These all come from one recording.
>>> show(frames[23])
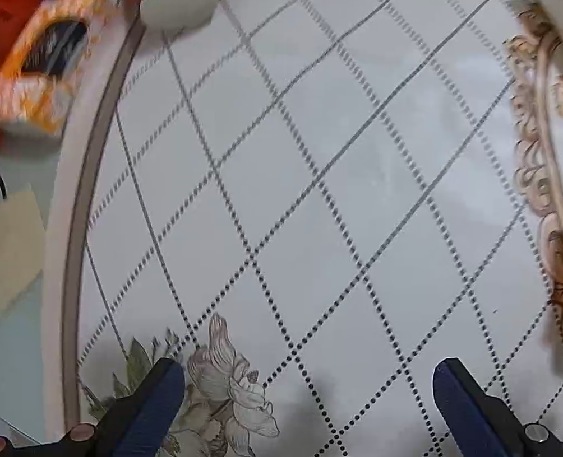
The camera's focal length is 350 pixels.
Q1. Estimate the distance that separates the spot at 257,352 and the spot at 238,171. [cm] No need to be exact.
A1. 12

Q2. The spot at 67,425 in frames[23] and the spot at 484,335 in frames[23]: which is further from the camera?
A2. spot at 67,425 in frames[23]

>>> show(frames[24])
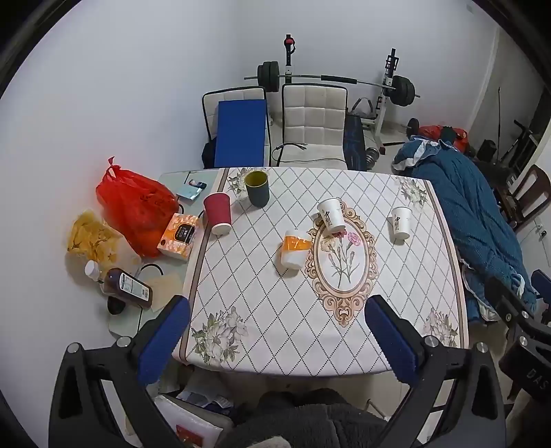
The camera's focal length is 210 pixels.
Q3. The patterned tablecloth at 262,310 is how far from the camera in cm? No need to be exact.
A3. 53

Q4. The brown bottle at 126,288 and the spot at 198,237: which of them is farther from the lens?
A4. spot at 198,237

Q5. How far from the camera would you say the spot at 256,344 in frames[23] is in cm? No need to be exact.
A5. 21

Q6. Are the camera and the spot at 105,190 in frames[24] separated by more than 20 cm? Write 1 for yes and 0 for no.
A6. 1

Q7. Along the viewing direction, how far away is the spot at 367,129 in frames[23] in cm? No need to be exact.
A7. 21

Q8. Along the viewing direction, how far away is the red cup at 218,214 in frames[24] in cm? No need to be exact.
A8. 62

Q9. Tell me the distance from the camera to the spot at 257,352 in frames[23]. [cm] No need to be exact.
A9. 21

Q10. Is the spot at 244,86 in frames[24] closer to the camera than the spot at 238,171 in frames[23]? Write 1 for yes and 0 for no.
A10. 0

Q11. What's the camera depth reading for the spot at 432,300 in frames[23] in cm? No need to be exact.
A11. 20

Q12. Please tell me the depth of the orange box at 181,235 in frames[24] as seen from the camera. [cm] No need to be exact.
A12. 60

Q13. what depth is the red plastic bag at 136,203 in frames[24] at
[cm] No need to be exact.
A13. 54

